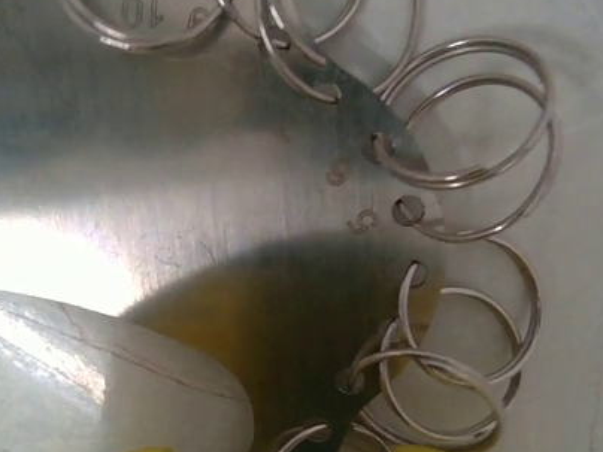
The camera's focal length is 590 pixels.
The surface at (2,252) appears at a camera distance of 8.9 centimeters.
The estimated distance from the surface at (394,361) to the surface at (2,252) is 6.4 centimeters.
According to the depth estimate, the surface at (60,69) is 8.4 centimeters from the camera.
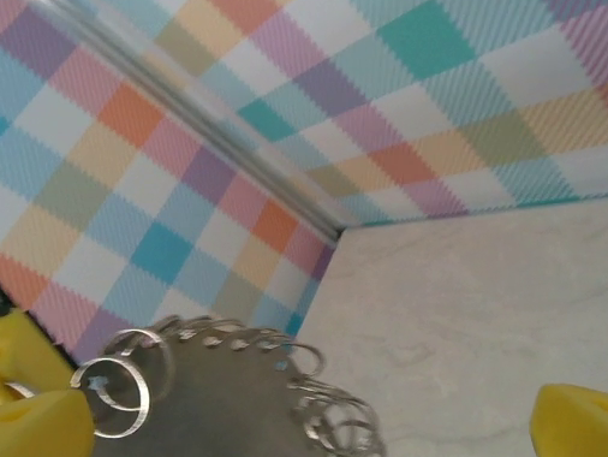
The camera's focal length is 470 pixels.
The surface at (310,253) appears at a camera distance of 104.0 centimeters.
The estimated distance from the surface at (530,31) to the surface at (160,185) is 62.2 centimeters.
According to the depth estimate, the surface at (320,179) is 92.0 centimeters from the camera.
